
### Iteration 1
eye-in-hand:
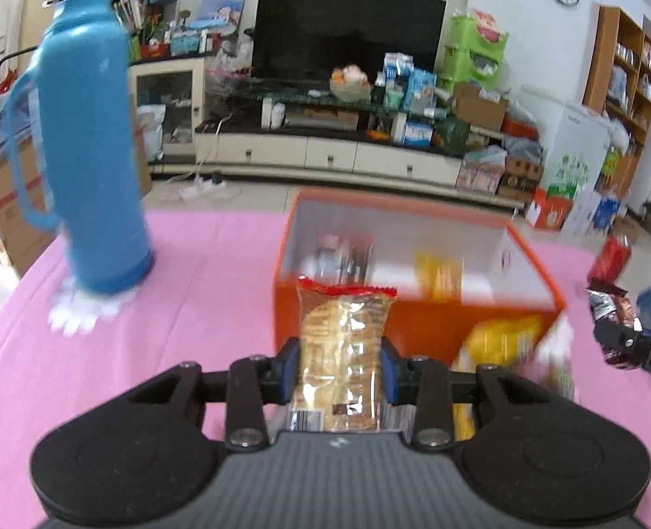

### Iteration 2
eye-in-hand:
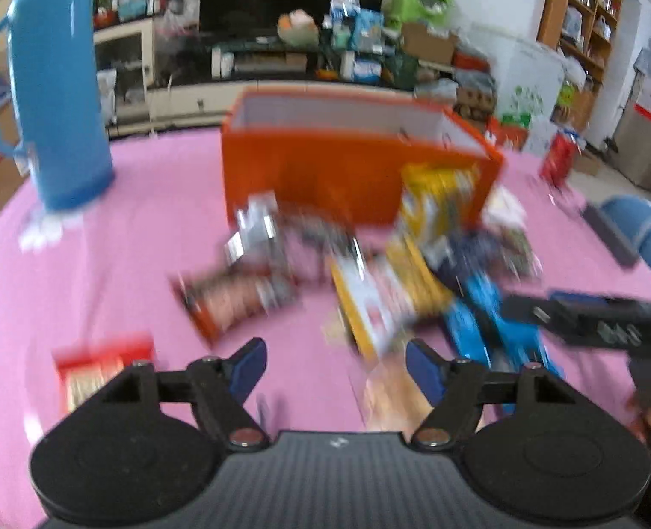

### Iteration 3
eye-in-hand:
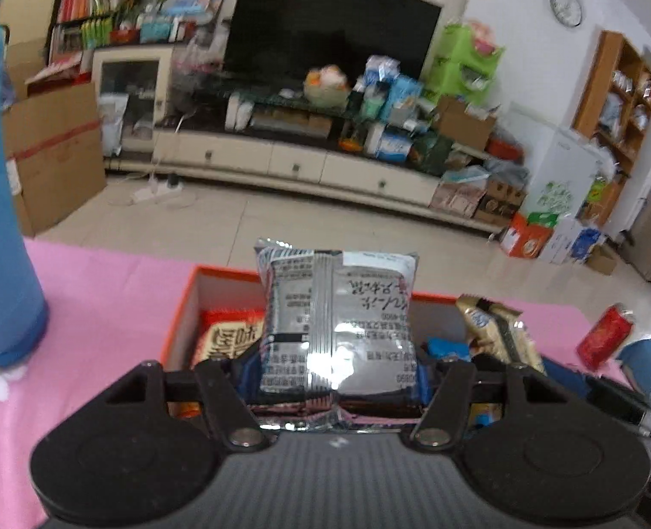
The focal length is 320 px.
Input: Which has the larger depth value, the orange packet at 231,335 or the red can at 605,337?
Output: the red can
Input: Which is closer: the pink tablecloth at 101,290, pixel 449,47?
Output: the pink tablecloth at 101,290
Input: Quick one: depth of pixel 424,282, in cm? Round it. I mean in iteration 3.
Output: approx. 118 centimetres
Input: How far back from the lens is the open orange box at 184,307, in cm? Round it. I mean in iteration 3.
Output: approx. 19 centimetres
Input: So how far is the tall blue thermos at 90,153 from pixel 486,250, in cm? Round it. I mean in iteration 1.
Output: approx. 49 centimetres
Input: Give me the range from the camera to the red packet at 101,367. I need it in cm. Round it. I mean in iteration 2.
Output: approx. 15 centimetres
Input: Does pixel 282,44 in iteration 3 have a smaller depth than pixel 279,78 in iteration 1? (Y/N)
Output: Y
